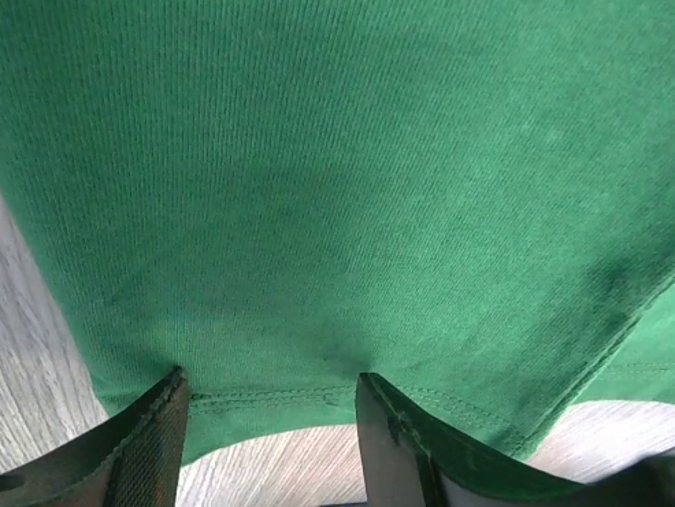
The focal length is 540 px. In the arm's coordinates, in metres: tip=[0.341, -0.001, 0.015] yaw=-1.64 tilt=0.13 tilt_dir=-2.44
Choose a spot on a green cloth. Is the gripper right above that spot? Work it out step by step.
Green cloth: at (281, 188)
Spot straight below the gripper: (275, 372)
Error right in the picture: about 0.002 m
Error up in the picture: about 0.067 m
Picture right, in the arm's axes = (cos(yaw), sin(yaw)) = (cos(-1.64), sin(-1.64)) = (-0.069, -0.998)
Picture up, in the arm's axes = (-sin(yaw), cos(yaw)) = (0.998, -0.069)
Move = error right * picture right + error up * picture up = 0.002 * (-0.069, -0.998) + 0.067 * (0.998, -0.069) = (0.067, -0.007) m
New position = tip + move = (0.341, -0.001) + (0.067, -0.007) = (0.408, -0.008) m
Distance to move = sqrt(0.067^2 + (-0.007)^2) = 0.067 m
Lined up (within 0.02 m)? 0.067 >= 0.02, so no
